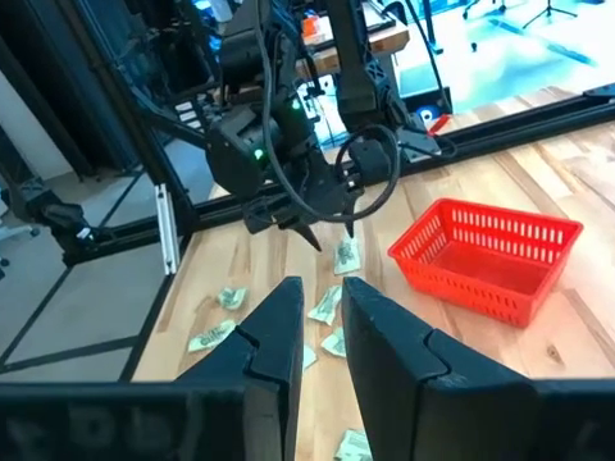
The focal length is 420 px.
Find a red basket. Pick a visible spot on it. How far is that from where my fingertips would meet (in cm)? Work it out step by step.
Where the fingertips would meet: at (331, 299), depth ≈ 10.9 cm
Red basket: at (479, 254), depth ≈ 47.5 cm
Forward = object depth - fingertip depth = 47.5 - 10.9 = 36.6 cm
Right of the fingertips ≈ 20.5 cm
Down from the fingertips ≈ 1.1 cm
Distance = sqrt(forward^2 + right^2 + down^2) = sqrt(36.6^2 + 20.5^2 + 1.1^2) = 42.0 cm
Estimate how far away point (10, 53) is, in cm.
349.4
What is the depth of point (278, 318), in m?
0.080
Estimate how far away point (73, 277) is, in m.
2.647
